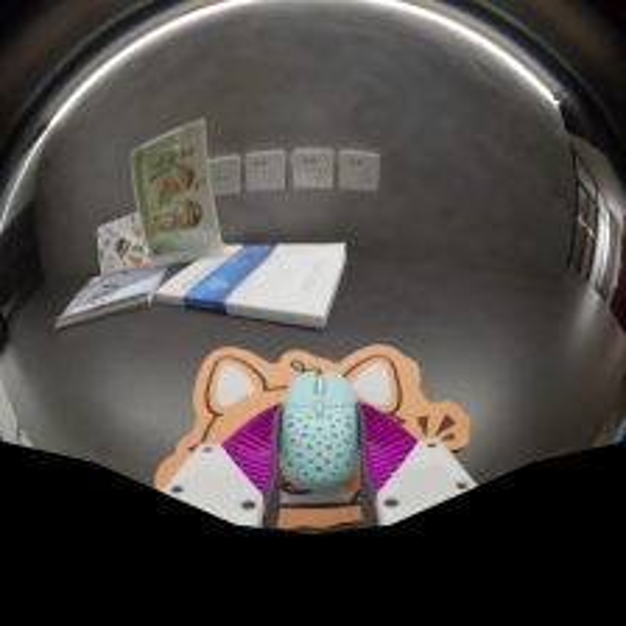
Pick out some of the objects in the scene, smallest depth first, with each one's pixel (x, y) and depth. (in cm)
orange cartoon mouse pad: [233, 387]; 23.3 cm
white and blue book: [294, 283]; 37.2 cm
white wall socket: [224, 174]; 46.5 cm
white wall socket: [264, 171]; 46.8 cm
white wall socket: [314, 169]; 46.8 cm
white wall socket: [359, 171]; 47.1 cm
white patterned card: [121, 244]; 49.5 cm

